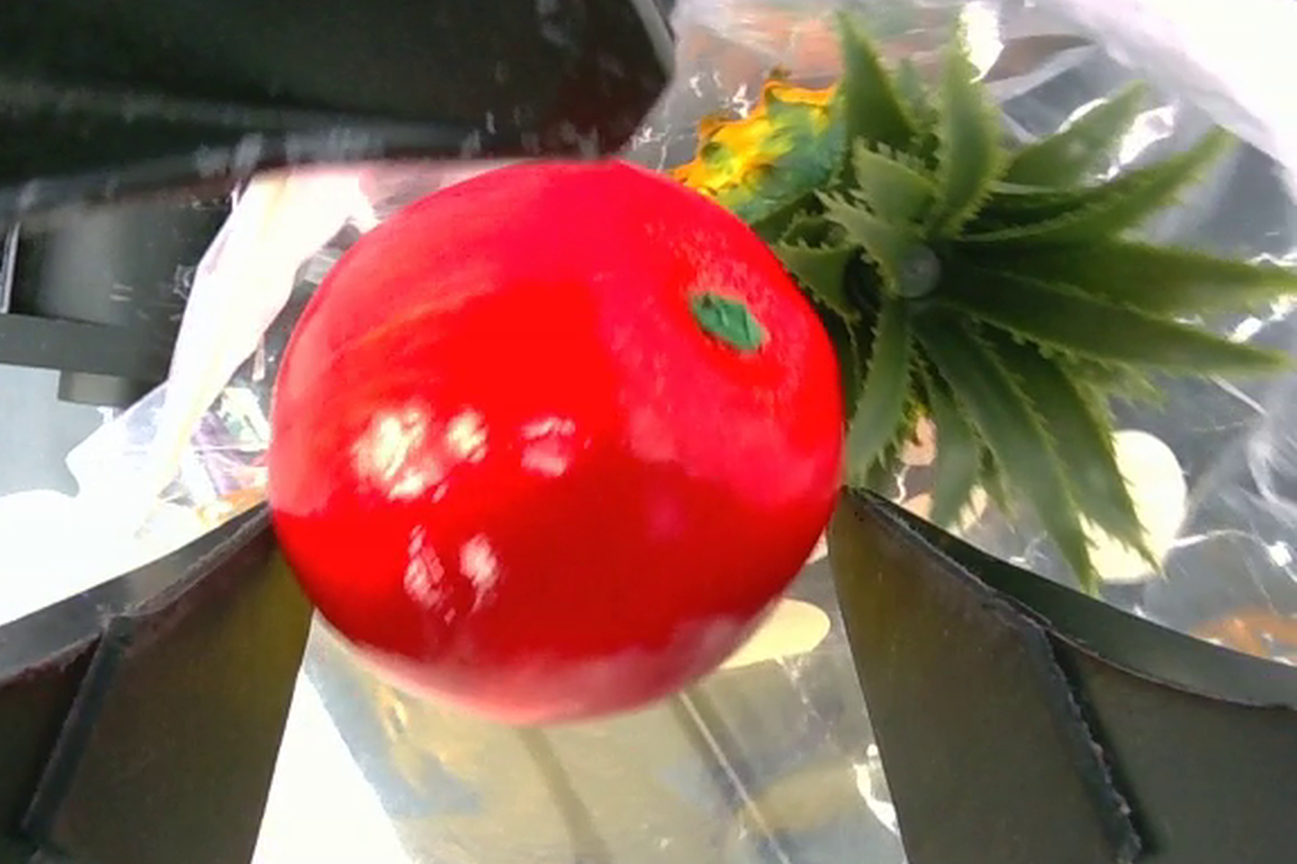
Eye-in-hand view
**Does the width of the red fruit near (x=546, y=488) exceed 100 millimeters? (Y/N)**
N

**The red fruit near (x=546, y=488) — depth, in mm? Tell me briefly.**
The red fruit near (x=546, y=488) sits about 94 millimeters away.

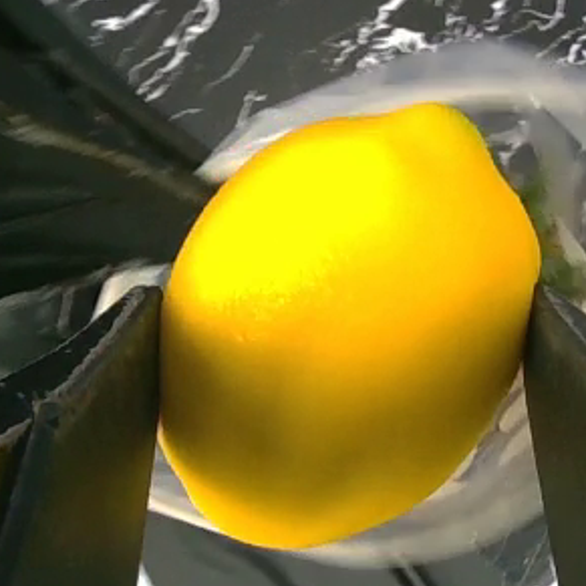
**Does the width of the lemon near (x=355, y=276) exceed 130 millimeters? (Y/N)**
N

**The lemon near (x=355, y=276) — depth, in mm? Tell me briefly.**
The lemon near (x=355, y=276) sits about 118 millimeters away.

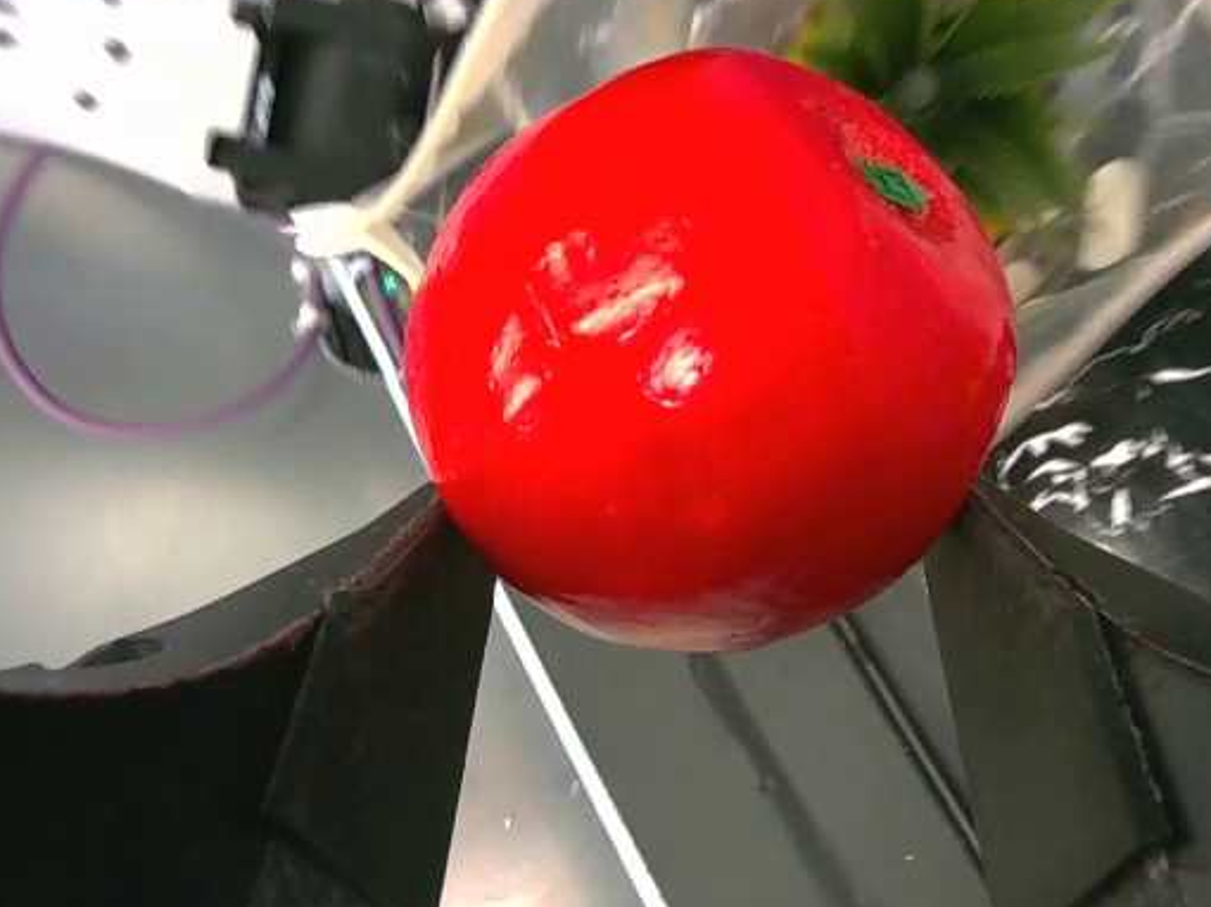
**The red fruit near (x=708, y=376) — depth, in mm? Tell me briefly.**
The red fruit near (x=708, y=376) sits about 93 millimeters away.

